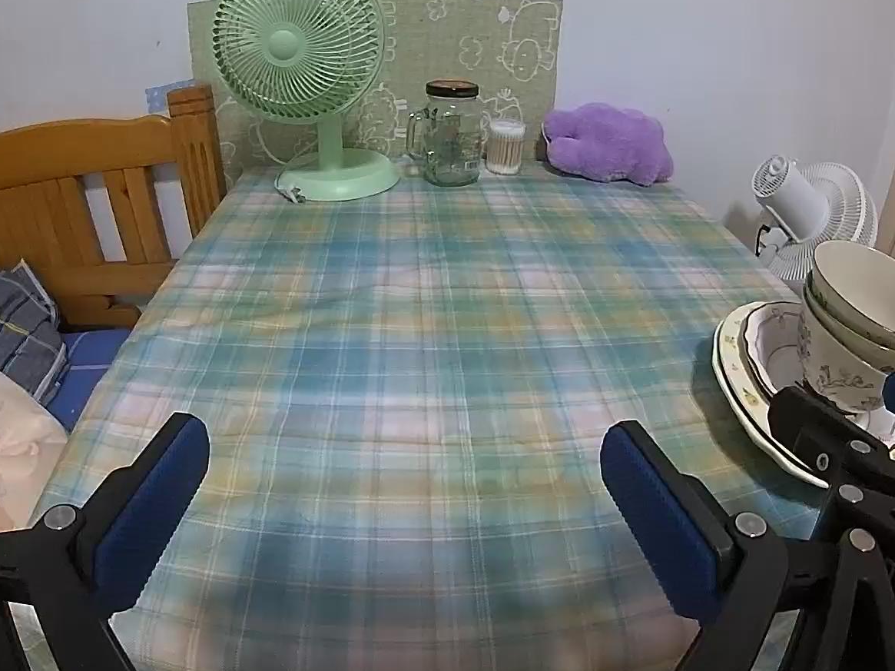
Discarding the one that sits higher in the picture, which of the purple plush or the green fan located at column 296, row 34 is kept?
a) the green fan b) the purple plush
Answer: b
If only the right half of the picture were blacked out, would the purple plush be mostly blacked out too?
a) no b) yes
Answer: b
If the camera were focused on the purple plush, would switching to the green fan located at column 296, row 34 mean focusing nearer?
a) no b) yes
Answer: b
Hit the green fan located at column 296, row 34 sideways toward the nearest side edge of the frame. Which way is that, right or left?
a) right b) left
Answer: b
For someone facing the lens head-on, which arm, right or left, would have to reach across their body to touch the purple plush?
a) right b) left
Answer: a
Sliding the green fan located at column 296, row 34 away from the jar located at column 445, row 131? Push it left or right, as the camera sees it?
a) right b) left
Answer: b
